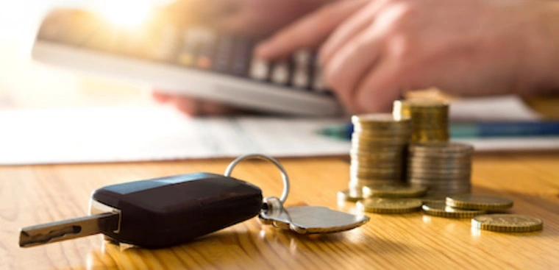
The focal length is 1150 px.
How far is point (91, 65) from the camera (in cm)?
64.9
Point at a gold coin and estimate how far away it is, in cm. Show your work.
Position in the image: (507, 223)
Edge pixels: (471, 221), (543, 224)
Size in pixels = sqrt((543 - 471)**2 + (224 - 221)**2) = 72 px
Actual size ~ 2.2 cm
Depth = focal length * actual size / size in pixels = 1150 * 2.2 / 72 = 35.1 cm
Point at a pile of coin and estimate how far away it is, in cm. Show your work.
Position in the image: (377, 150)
Edge pixels: (360, 196), (390, 114)
Size in pixels = sqrt((390 - 360)**2 + (196 - 114)**2) = 87 px
Actual size ~ 3.2 cm
Depth = focal length * actual size / size in pixels = 1150 * 3.2 / 87 = 42.3 cm
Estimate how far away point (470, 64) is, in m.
0.65
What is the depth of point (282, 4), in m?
0.81
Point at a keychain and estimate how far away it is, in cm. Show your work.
Position in the image: (187, 210)
Edge pixels: (22, 230), (363, 215)
Size in pixels = sqrt((363 - 22)**2 + (230 - 215)**2) = 341 px
Actual size ~ 9.8 cm
Depth = focal length * actual size / size in pixels = 1150 * 9.8 / 341 = 33.0 cm
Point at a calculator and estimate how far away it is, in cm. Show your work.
Position in the image: (184, 62)
Edge pixels: (39, 31), (335, 97)
Size in pixels = sqrt((335 - 39)**2 + (97 - 31)**2) = 303 px
Actual size ~ 17.6 cm
Depth = focal length * actual size / size in pixels = 1150 * 17.6 / 303 = 66.8 cm
